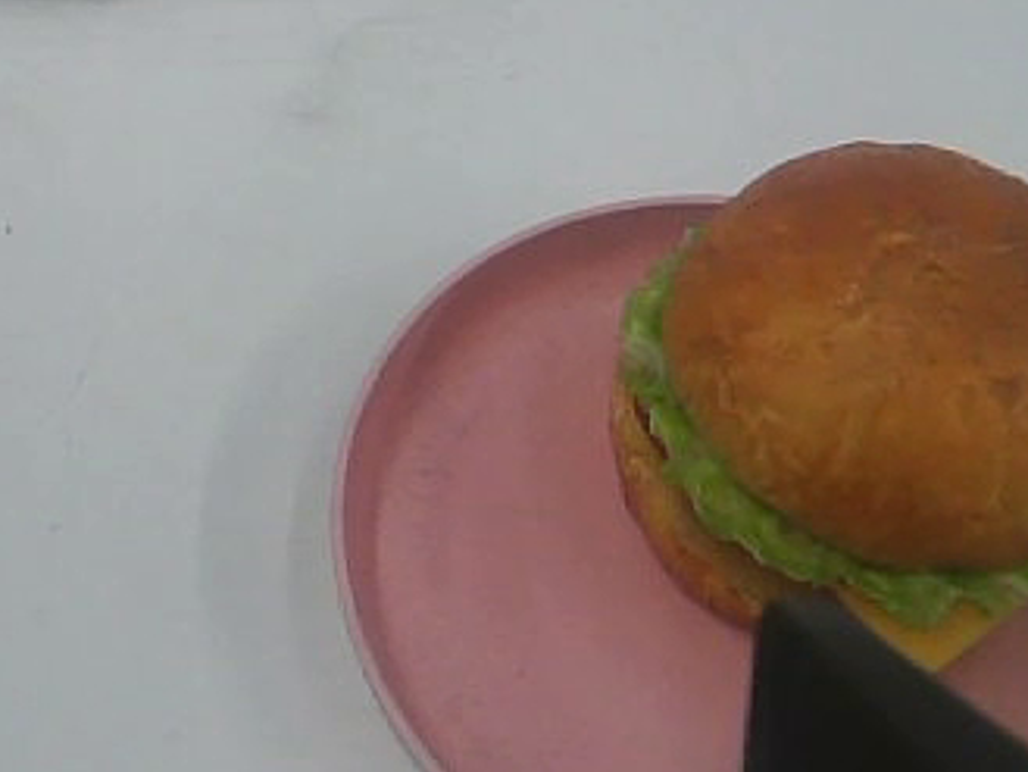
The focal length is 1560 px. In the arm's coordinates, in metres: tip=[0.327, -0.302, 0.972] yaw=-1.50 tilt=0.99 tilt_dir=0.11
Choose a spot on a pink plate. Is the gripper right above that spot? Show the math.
Pink plate: at (501, 579)
Spot straight below the gripper: below the image
Gap right in the image ≈ 0.041 m
Gap up in the image ≈ 0.121 m
Image right, in the arm's axes = (cos(yaw), sin(yaw)) = (cos(-1.50), sin(-1.50)) = (0.071, -0.997)
Image up, in the arm's axes = (-sin(yaw), cos(yaw)) = (0.997, 0.071)
Move = gap right · image right + gap up · image up = 0.041 · (0.071, -0.997) + 0.121 · (0.997, 0.071) = (0.124, -0.032) m
Target = tip + move = (0.327, -0.302) + (0.124, -0.032) = (0.451, -0.334) m
Distance to move = √(0.124² + (-0.032)²) = 0.128 m
Lined up (within 0.02 m)? 0.128 ≥ 0.02, so no
